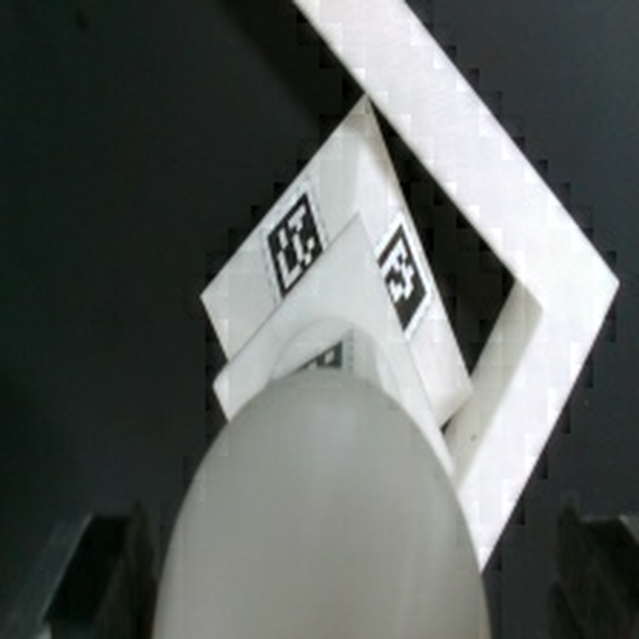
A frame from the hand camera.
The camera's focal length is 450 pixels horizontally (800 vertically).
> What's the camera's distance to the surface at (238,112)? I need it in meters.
0.192 meters
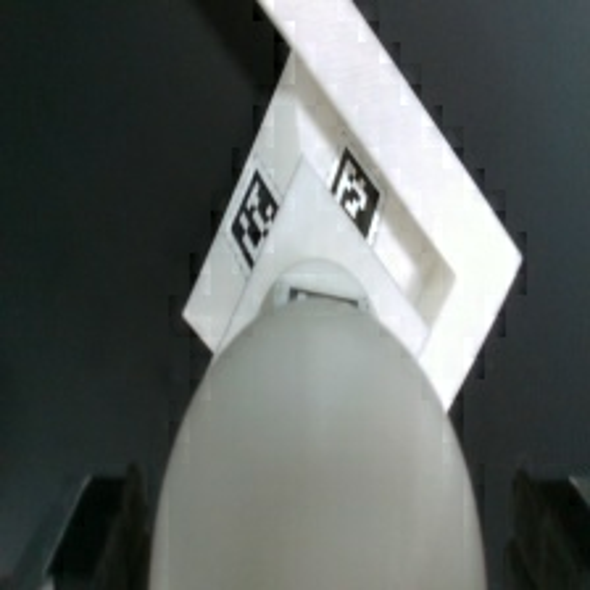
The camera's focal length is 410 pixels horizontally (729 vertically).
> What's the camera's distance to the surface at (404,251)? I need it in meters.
0.190 meters
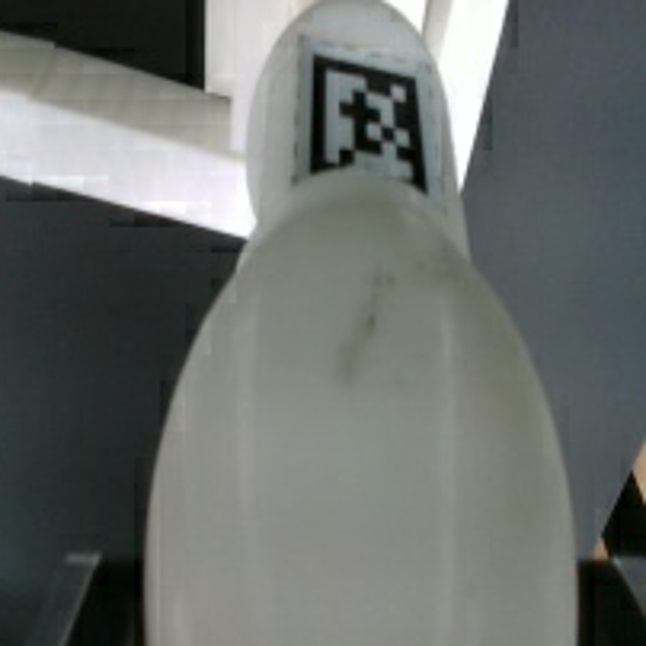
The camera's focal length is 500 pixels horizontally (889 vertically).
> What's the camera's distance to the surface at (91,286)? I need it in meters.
0.254 meters
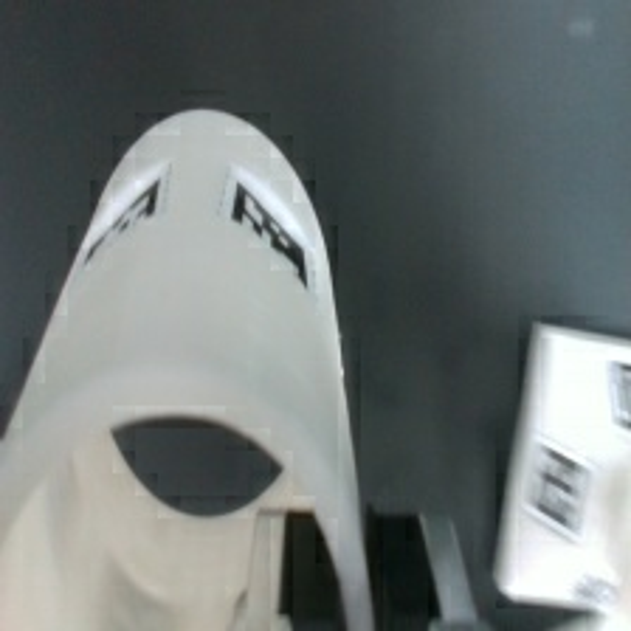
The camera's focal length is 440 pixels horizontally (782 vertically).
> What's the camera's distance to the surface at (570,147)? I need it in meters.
0.222 meters
